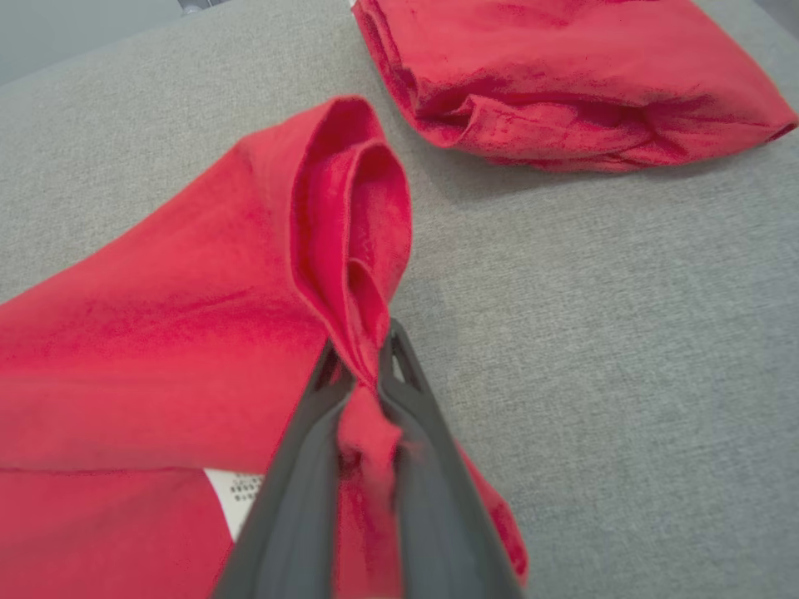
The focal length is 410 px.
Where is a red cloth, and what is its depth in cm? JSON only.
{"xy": [556, 84], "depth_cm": 15.2}
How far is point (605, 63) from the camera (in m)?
0.151
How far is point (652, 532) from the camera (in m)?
0.133
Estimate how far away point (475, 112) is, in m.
0.147
